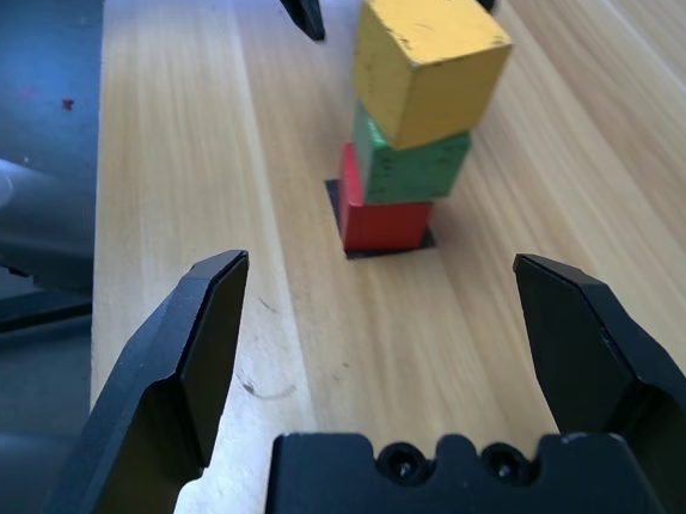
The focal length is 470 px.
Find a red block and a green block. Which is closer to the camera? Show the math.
Red block: at (379, 227), depth ≈ 22.0 cm
Green block: at (418, 173), depth ≈ 18.9 cm
Comparison: 18.9 < 22.0
Answer: green block
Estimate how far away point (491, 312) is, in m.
0.22
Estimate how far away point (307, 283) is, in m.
0.23
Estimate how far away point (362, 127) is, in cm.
19.4
